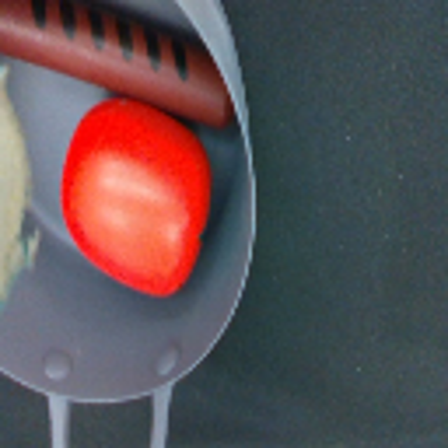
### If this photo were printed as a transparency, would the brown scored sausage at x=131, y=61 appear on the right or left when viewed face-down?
Right

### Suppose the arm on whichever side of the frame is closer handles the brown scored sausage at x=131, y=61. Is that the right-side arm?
No

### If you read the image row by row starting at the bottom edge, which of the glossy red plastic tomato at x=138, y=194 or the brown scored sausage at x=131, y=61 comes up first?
The glossy red plastic tomato

